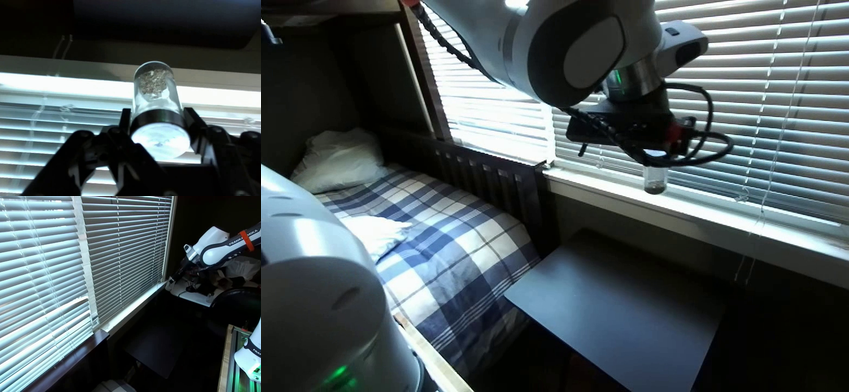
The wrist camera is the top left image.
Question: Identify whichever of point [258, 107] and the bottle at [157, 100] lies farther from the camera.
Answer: It's point [258, 107].

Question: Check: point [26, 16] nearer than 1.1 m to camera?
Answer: yes

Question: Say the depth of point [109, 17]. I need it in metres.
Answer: Looks like 0.516 m.

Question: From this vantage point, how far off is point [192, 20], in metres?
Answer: Maybe 0.526 m.

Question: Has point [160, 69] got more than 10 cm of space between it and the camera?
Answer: yes

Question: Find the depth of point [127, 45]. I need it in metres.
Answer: It's roughly 0.560 m from the lens.

